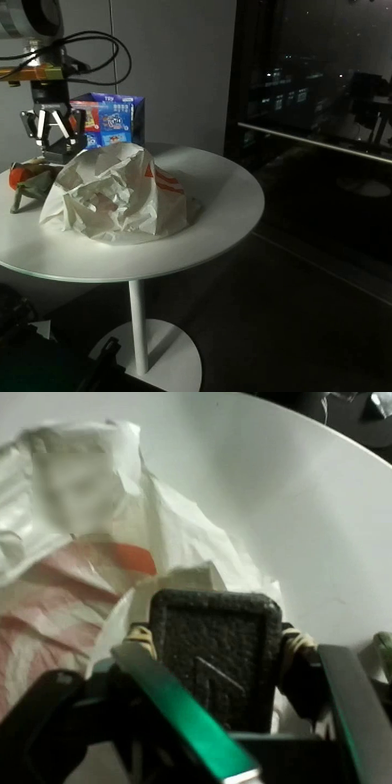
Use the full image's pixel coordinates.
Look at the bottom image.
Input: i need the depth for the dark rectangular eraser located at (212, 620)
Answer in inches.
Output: 5.8in.
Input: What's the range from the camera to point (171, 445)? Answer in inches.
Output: 13.8in.
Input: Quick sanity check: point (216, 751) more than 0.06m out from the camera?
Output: Yes.
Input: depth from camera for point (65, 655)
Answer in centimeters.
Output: 34.1cm.
